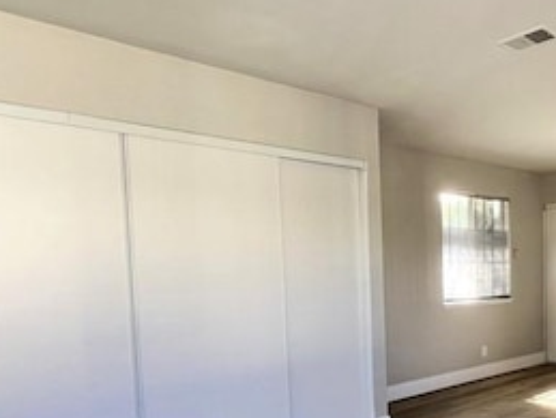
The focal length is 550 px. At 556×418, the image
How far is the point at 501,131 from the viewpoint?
484 centimetres

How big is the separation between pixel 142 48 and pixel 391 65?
4.61 feet

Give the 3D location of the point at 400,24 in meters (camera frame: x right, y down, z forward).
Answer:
(0.66, -0.94, 2.96)

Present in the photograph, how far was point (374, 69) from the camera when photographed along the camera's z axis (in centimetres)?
361

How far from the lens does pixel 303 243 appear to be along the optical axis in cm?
399

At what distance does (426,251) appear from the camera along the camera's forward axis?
5.71 meters

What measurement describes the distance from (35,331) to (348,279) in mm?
1999

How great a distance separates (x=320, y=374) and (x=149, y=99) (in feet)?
6.78

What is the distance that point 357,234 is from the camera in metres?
4.26

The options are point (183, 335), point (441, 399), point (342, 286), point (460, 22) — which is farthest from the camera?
point (441, 399)

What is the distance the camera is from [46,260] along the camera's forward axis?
126 inches

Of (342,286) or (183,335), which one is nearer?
(183,335)

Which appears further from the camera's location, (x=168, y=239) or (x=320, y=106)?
(x=320, y=106)

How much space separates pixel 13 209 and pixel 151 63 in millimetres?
1097

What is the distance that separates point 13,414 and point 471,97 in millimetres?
3387

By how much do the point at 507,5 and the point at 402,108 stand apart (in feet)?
5.79

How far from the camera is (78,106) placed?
340 cm

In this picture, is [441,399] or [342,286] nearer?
[342,286]

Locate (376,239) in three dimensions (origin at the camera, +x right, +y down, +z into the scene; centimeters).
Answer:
(80, 24, 430)

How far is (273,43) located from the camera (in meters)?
3.37

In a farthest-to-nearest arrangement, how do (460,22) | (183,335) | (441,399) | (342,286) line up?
(441,399) > (342,286) > (183,335) > (460,22)

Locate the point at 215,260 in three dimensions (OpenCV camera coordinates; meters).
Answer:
(-0.34, 0.35, 3.66)

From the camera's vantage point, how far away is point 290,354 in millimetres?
3842
